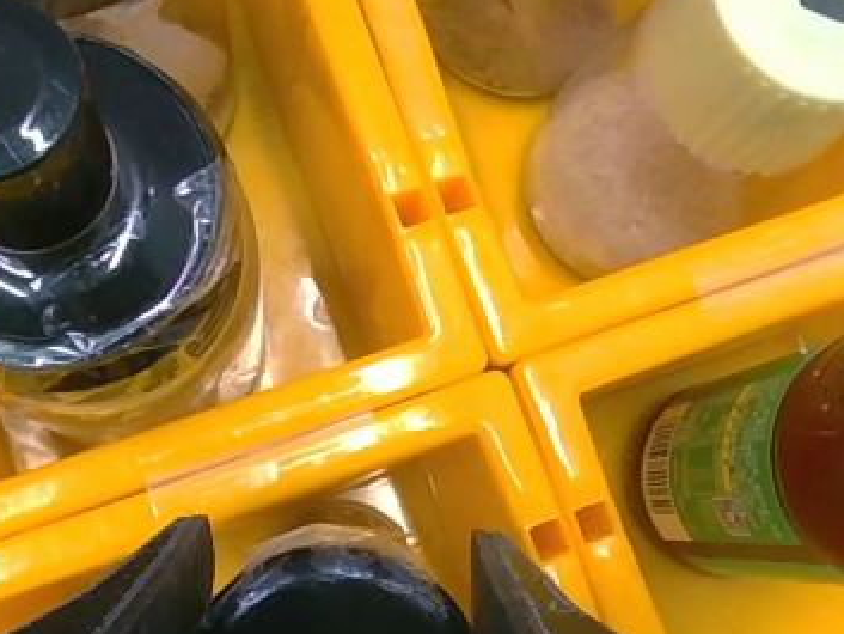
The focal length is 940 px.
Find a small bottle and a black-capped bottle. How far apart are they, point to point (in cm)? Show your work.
Small bottle: at (809, 10), depth ≈ 16.3 cm
Black-capped bottle: at (60, 233), depth ≈ 13.0 cm
Gap across the image ≈ 12.9 cm
Depth gap = 16.3 − 13.0 = 3.3 cm
Straight-line distance = √(gap across the image² + depth gap²) = √(12.9² + 3.3²) = 13.3 cm
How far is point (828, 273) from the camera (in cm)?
19.3
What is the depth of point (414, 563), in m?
0.129
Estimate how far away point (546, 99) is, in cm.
27.1
